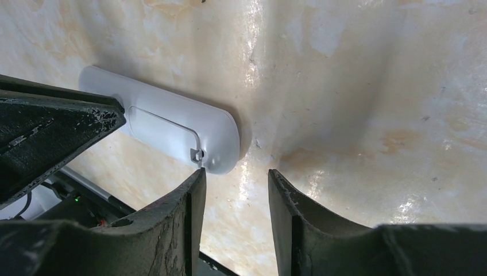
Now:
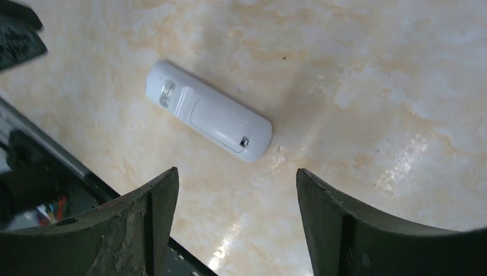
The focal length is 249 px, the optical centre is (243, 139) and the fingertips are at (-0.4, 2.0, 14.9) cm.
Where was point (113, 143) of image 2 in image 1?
[108, 166]
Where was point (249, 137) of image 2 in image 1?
[200, 146]
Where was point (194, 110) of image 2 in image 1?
[131, 120]
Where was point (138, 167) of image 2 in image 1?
[137, 187]
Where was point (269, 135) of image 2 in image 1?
[234, 130]
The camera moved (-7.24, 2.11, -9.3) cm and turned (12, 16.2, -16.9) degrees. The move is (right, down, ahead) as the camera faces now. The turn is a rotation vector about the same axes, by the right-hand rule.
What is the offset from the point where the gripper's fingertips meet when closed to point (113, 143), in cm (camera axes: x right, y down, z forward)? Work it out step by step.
Same point in image 1: (108, 166)
Lens distortion: small
Corrected for the turn = (108, 166) rotated by (-12, -16.2, 16.9) degrees = (-21, 168)
Disparity in x = -21 - 113 = -134 px
Pixels from centre = -21 - 243 = -264 px
Depth = (focal length * move right - pixels from centre * move ahead) / disparity = (249 * (-7.24) - (-264) * (-9.3)) / (-134) = (-1802.76 - 2455.2) / (-134) = -4257.96 / (-134) = 31.8 cm
Right of the camera: about -16.8 cm
Down from the camera: about 0.5 cm
Offset = (right, down, depth) - fingertips = (-16.8, 0.5, 31.8) - (-0.4, 2.0, 14.9) = (-16.4, -1.5, 16.9) cm
Would closing now pinch that exact spot? no
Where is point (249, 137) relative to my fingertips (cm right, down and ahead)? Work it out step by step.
Same point in image 1: (200, 146)
Lens distortion: small
Corrected for the turn = (200, 146) rotated by (-12, -16.2, 16.9) degrees = (112, 176)
Disparity in x = 112 - 249 = -137 px
Pixels from centre = 112 - 243 = -131 px
Depth = (focal length * move right - pixels from centre * move ahead) / disparity = (249 * (-7.24) - (-131) * (-9.3)) / (-137) = (-1802.76 - 1218.3) / (-137) = -3021.06 / (-137) = 22.1 cm
Right of the camera = (x - centre x) * depth / focal length = (249 - 243) * 22.1 / 249 = 0.5 cm
Down from the camera = (y - centre y) * depth / focal length = (137 - 139) * 22.1 / 249 = -0.2 cm
Offset = (right, down, depth) - fingertips = (0.5, -0.2, 22.1) - (-0.4, 2.0, 14.9) = (0.9, -2.2, 7.2) cm
Would closing now pinch that exact spot? no
